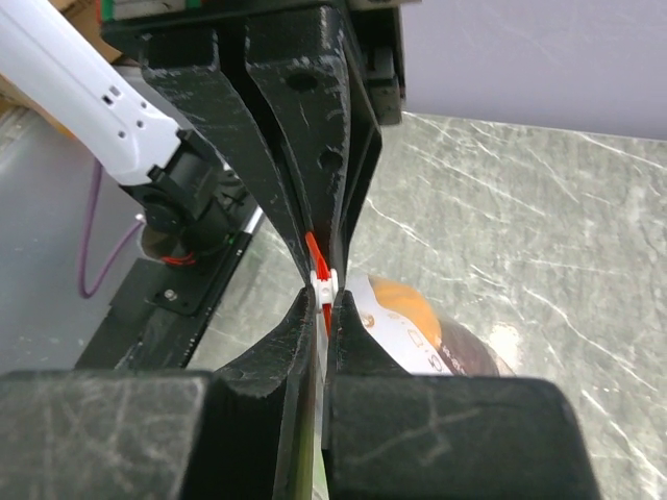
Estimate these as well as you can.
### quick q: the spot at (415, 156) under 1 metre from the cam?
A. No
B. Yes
B. Yes

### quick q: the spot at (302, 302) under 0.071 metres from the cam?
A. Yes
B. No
B. No

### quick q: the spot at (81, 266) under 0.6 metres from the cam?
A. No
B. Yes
B. Yes

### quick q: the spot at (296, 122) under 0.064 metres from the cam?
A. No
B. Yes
A. No

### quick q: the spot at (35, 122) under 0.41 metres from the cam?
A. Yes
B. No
B. No

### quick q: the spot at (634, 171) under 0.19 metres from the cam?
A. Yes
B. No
B. No

